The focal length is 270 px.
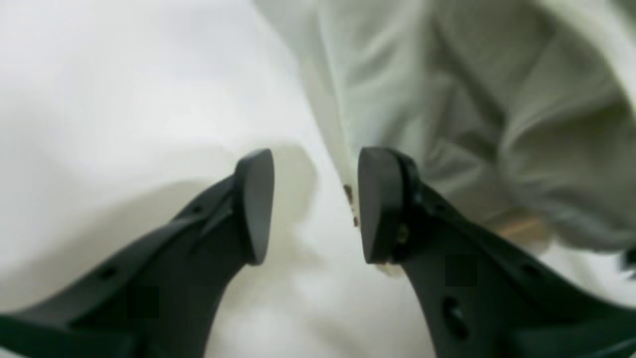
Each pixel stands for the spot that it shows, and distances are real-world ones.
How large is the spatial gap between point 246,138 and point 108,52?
0.090 m

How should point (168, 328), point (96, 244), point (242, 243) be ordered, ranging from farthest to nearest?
point (96, 244)
point (242, 243)
point (168, 328)

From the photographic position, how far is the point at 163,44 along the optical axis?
14.9 cm

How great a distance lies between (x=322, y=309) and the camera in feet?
0.479

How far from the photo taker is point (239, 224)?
89 millimetres

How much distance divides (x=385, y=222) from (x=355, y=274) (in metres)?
0.073

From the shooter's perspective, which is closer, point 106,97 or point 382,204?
point 382,204

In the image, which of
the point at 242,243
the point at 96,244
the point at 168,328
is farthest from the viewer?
the point at 96,244

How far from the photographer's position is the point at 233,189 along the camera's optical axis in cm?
8.7

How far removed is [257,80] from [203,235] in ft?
0.344

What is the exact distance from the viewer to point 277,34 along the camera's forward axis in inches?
6.03

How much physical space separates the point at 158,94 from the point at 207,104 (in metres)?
0.027

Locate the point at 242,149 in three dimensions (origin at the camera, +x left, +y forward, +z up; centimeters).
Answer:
(4.4, 14.8, 1.7)

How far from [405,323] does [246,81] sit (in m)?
0.161

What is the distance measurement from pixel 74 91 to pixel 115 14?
0.159 feet

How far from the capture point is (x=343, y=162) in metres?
0.151

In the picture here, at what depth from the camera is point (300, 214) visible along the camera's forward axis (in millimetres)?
148

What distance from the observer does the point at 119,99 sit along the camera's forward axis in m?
0.146

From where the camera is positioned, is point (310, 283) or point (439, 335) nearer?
point (439, 335)

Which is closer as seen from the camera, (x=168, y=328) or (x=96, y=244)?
(x=168, y=328)

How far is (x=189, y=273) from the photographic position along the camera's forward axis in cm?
7.0

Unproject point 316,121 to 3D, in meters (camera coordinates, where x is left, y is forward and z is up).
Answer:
(0.004, 0.151, 0.034)

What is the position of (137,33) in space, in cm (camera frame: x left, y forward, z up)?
(10.4, 14.9, 8.3)
